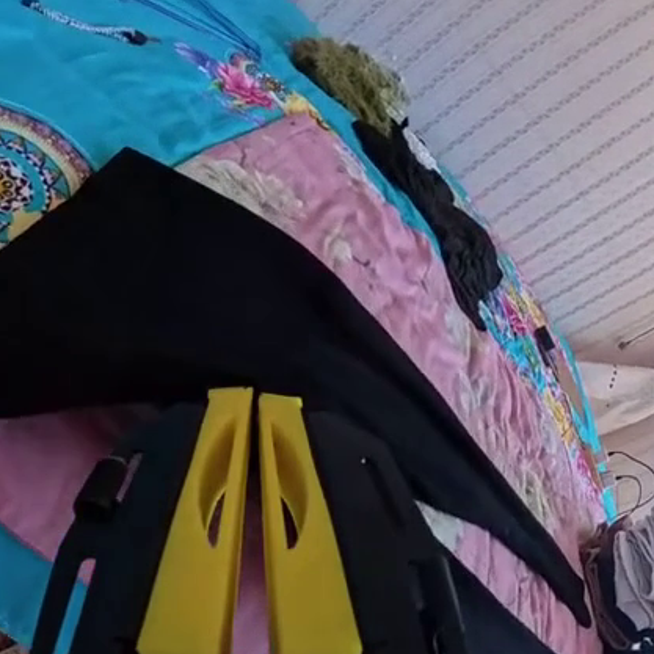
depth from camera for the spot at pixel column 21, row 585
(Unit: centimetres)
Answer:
20.5
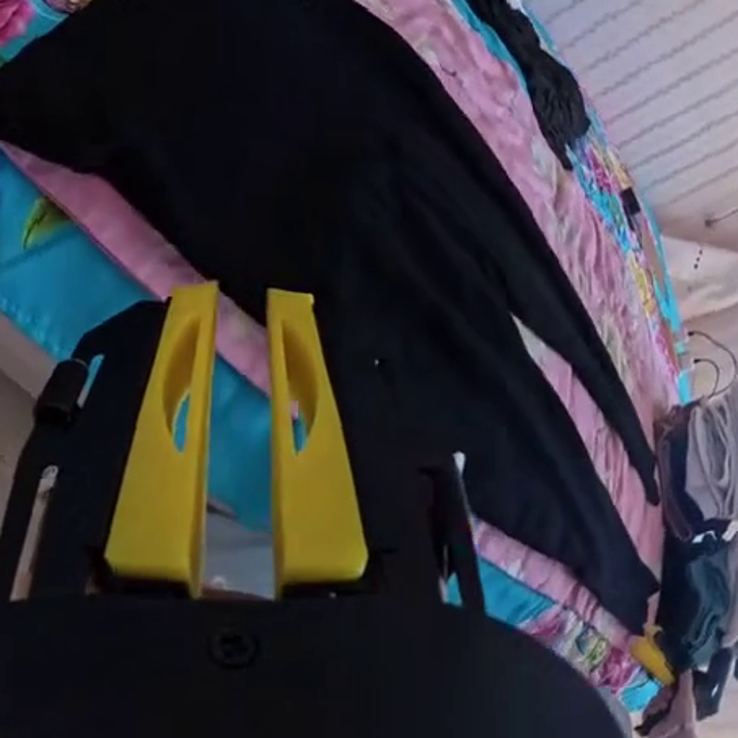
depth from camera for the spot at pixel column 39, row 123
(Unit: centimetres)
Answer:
18.2
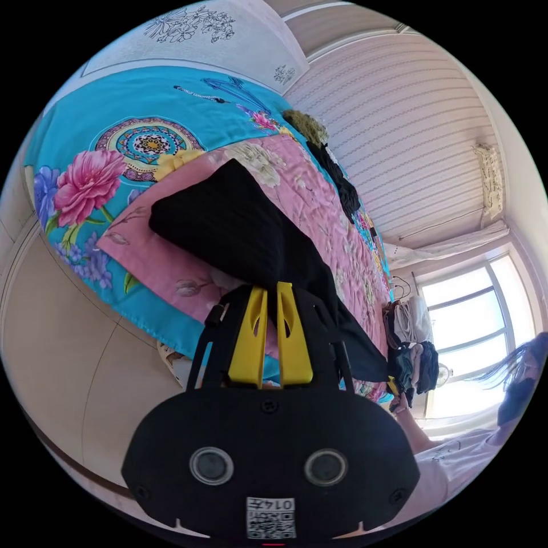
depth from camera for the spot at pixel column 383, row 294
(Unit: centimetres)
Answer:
110.8
